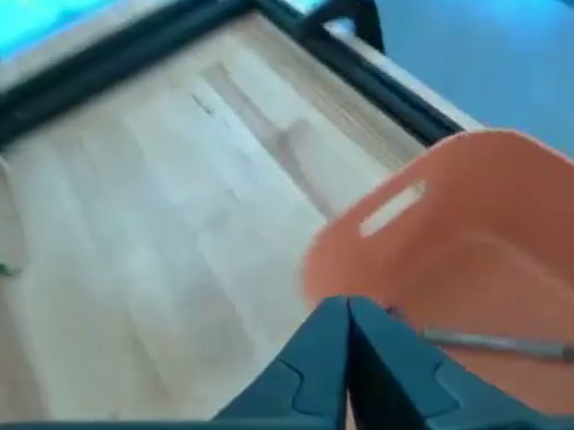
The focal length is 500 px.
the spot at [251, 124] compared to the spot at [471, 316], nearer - the spot at [471, 316]
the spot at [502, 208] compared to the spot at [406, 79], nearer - the spot at [502, 208]
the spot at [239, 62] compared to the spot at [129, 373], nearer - the spot at [129, 373]
